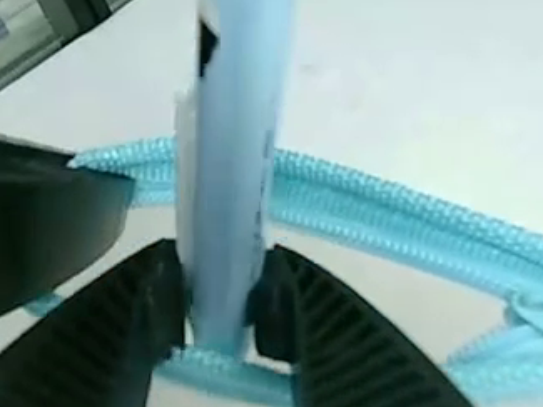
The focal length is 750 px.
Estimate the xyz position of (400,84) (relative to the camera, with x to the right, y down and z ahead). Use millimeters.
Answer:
(82, -76, 476)

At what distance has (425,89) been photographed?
46.6 cm

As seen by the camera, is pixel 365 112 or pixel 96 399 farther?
pixel 365 112

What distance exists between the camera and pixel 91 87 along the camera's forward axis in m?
0.568

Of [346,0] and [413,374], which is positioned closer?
[413,374]

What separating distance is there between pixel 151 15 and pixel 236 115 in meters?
0.542

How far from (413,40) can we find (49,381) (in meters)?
0.444

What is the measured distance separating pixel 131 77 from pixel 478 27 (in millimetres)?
253

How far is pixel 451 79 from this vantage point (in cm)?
46.6

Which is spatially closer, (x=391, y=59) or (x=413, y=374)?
(x=413, y=374)

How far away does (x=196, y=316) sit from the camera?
13.6 centimetres

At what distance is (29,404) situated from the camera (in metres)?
0.094

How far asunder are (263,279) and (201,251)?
12 millimetres

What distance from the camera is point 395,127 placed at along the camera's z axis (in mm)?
450

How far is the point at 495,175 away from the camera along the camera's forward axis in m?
0.404

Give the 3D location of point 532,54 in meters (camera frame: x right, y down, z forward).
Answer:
(0.160, -0.092, 0.463)

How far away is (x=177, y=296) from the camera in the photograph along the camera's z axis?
5.19 inches
